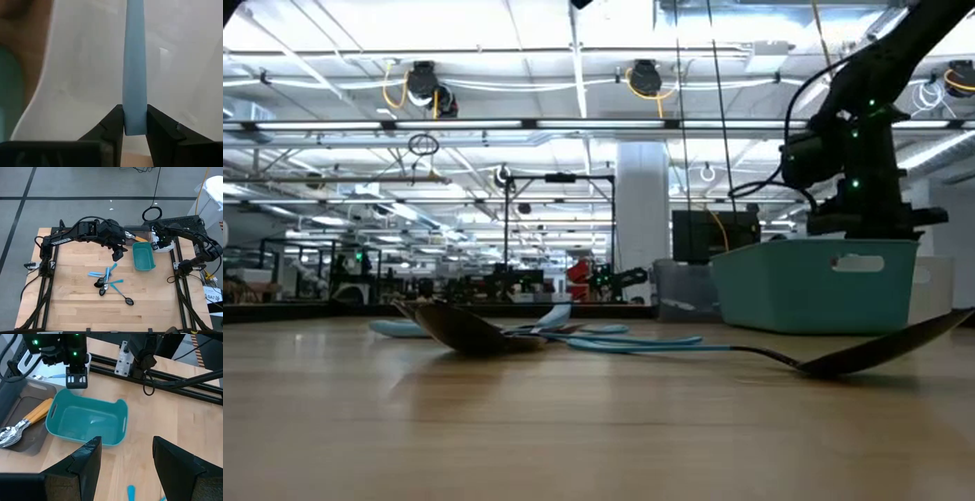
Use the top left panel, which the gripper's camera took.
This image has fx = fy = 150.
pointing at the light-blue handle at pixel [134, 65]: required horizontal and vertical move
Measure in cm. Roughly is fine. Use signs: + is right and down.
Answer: (+0, -3)
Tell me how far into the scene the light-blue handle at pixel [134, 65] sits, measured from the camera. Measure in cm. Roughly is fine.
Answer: 10
